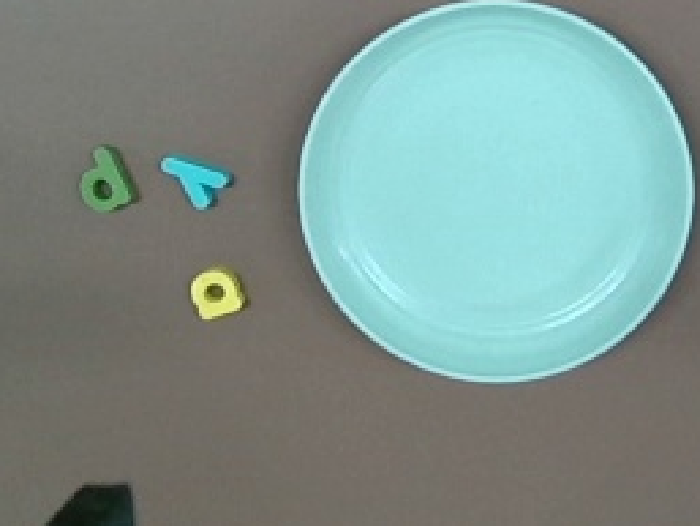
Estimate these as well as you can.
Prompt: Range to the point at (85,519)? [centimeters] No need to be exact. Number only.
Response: 15

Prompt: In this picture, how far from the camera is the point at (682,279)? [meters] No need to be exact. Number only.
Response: 0.55

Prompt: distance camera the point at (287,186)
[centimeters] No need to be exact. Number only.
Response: 57

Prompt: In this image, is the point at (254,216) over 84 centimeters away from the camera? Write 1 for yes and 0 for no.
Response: 0

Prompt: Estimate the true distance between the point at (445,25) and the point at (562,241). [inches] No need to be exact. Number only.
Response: 5

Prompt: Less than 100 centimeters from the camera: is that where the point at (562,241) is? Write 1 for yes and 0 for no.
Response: 1

